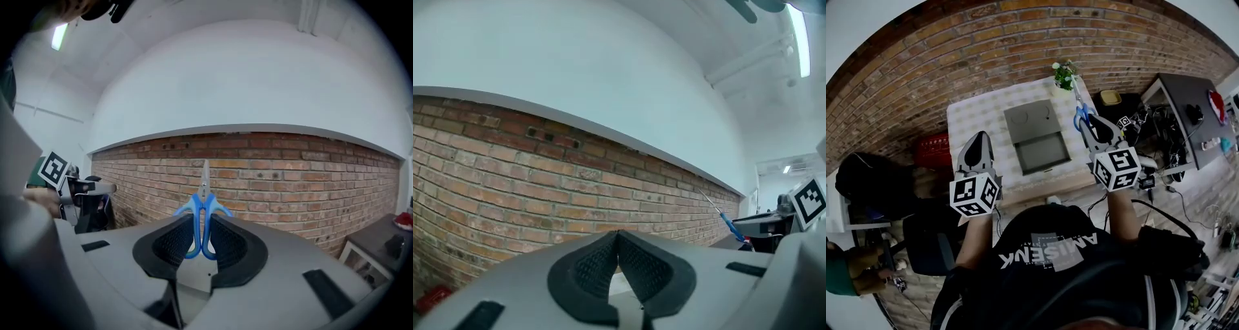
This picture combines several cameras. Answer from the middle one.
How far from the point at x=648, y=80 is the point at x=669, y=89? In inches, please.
7.5 in

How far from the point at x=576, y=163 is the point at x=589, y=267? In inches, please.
19.0 in

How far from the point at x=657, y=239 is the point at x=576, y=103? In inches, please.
18.3 in

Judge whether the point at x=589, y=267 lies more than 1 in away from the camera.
yes

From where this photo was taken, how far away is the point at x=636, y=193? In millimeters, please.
637 mm

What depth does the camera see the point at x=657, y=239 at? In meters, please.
0.085 m

